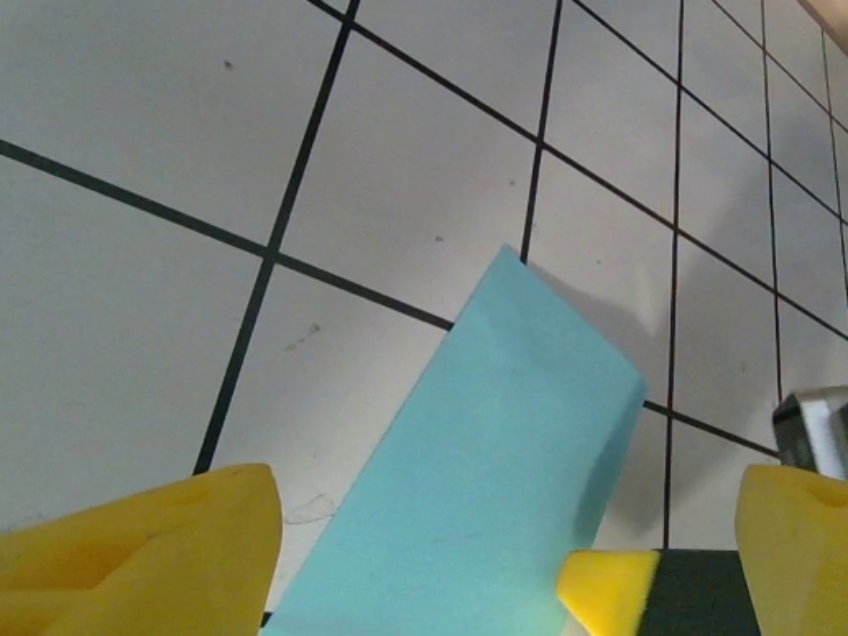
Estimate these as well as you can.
The blue paper sheet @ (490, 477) — how far ahead of the fingertips along the approach axis?
a) 20.6 cm
b) 10.6 cm
Answer: b
How far do I need to slide sideways to line up with the blue paper sheet?
Answer: left by 0.4 cm
